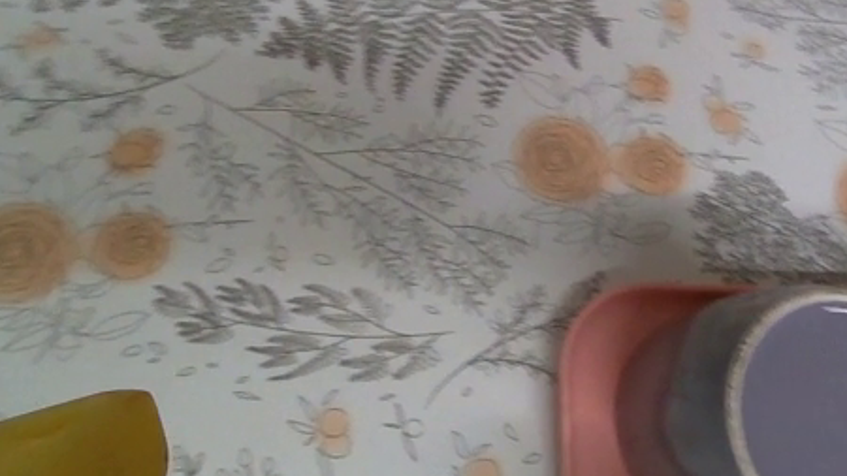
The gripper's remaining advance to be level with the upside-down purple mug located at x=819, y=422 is 3.2 inches.
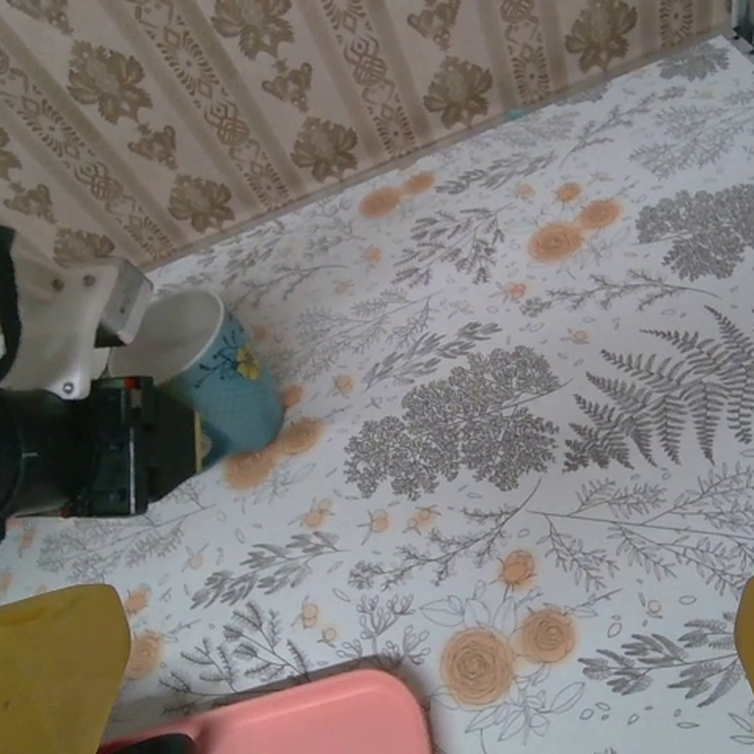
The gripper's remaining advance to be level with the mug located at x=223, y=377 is 10.8 inches.
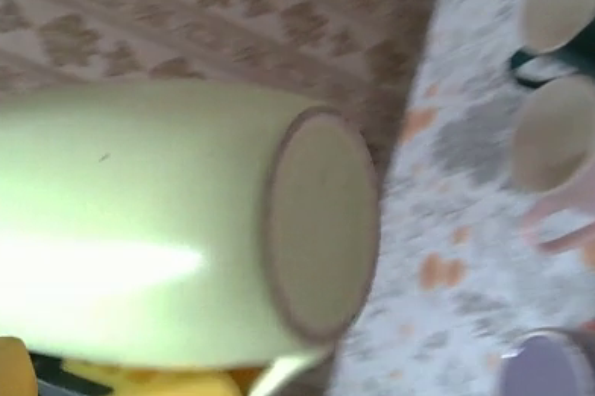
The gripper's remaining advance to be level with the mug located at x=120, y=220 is 1.5 inches.
